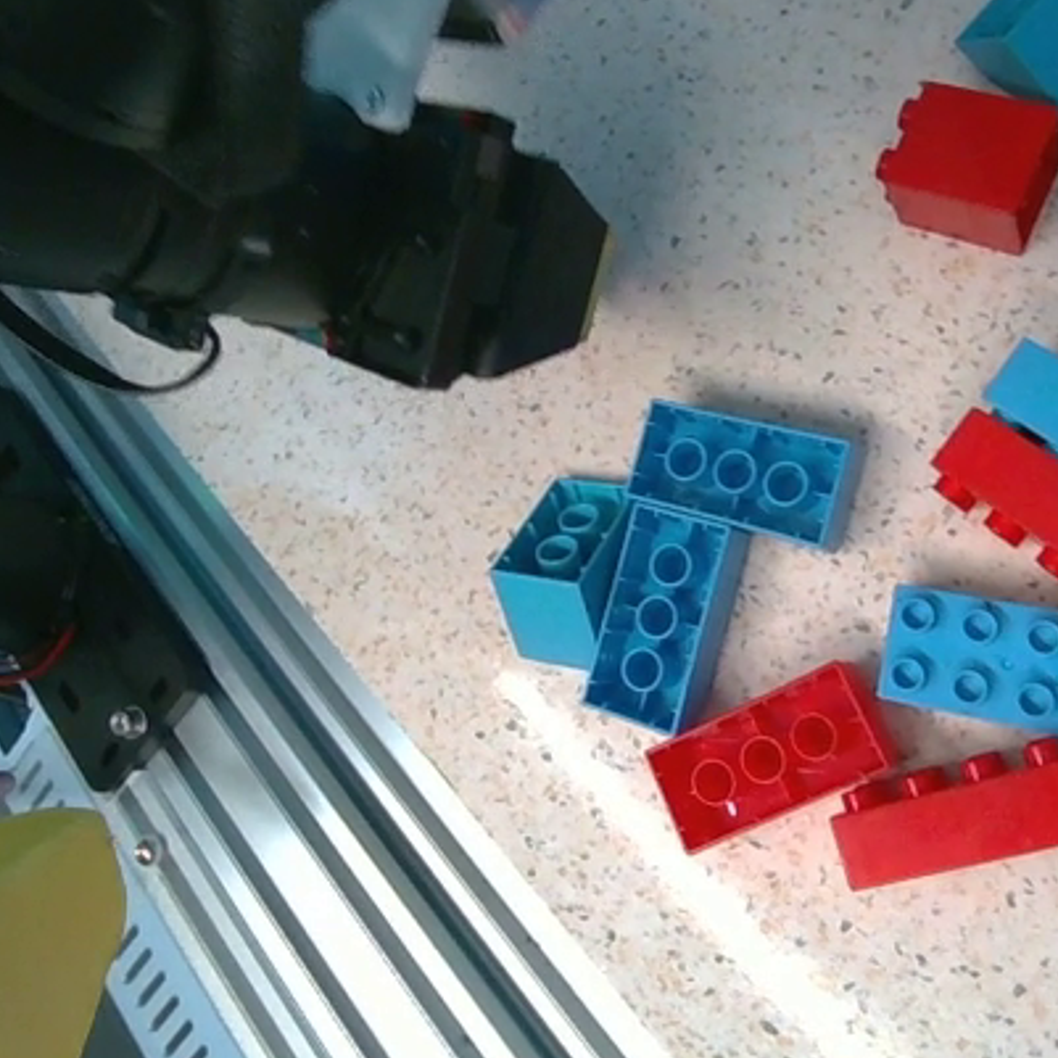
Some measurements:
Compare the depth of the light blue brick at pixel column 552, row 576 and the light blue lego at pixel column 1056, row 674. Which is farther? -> The light blue brick.
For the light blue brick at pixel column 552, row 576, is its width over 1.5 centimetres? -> Yes.
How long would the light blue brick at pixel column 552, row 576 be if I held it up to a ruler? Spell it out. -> Six centimetres.
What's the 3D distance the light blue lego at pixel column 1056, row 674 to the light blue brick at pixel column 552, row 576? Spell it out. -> Fourteen centimetres.
